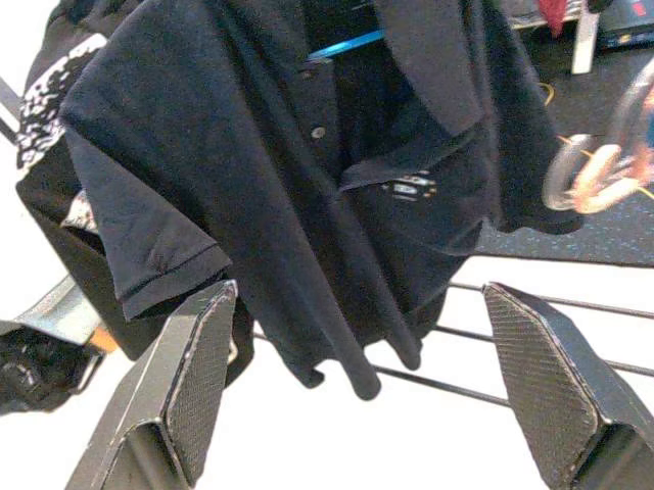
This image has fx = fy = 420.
Operator: Does the spot at pixel <109, 40> sit beyond the 20 in mark from the camera? (yes/no)
Robot: No.
Operator: Does the spot at pixel <424, 435> sit beyond the 10 in mark from the camera? (yes/no)
Robot: Yes.
Operator: Does the spot at pixel <57, 412> sit beyond the 30 in mark from the camera? (yes/no)
Robot: Yes.
